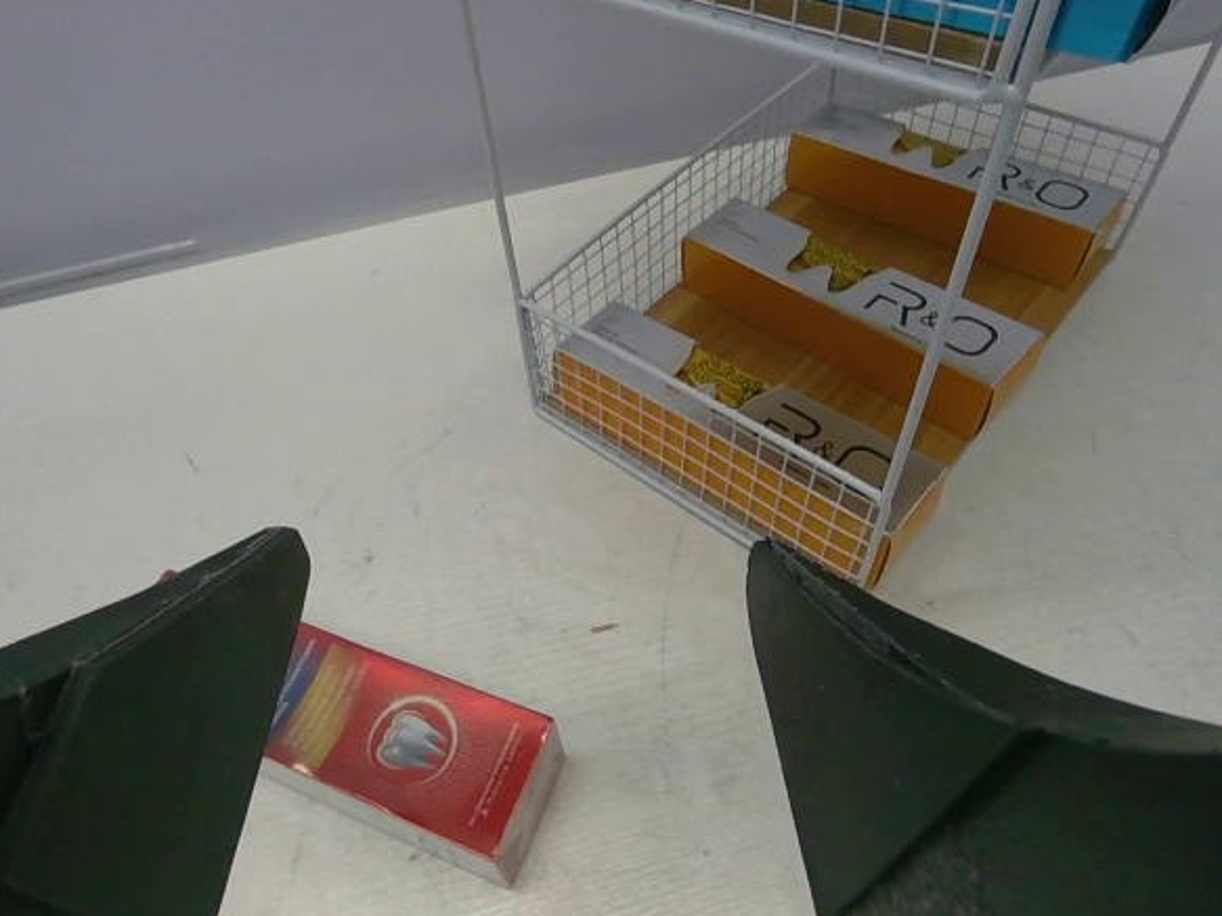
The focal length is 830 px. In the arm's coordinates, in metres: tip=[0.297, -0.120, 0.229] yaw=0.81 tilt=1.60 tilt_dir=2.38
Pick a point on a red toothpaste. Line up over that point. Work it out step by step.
Red toothpaste: pixel (422, 755)
Spot straight below the gripper: (593, 874)
Offset right in the image ≈ -0.061 m
Offset up in the image ≈ 0.031 m
Image right, in the arm's axes = (cos(yaw), sin(yaw)) = (cos(0.81), sin(0.81)) = (0.689, 0.724)
Image up, in the arm's axes = (-sin(yaw), cos(yaw)) = (-0.724, 0.689)
Move = offset right * image right + offset up * image up = -0.061 * (0.689, 0.724) + 0.031 * (-0.724, 0.689) = (-0.064, -0.023) m
New position = tip + move = (0.297, -0.120) + (-0.064, -0.023) = (0.233, -0.143) m
Length of the move = sqrt((-0.064)^2 + (-0.023)^2) = 0.068 m
Lined up before the move (within 0.02 m)? 0.068 >= 0.02, so no
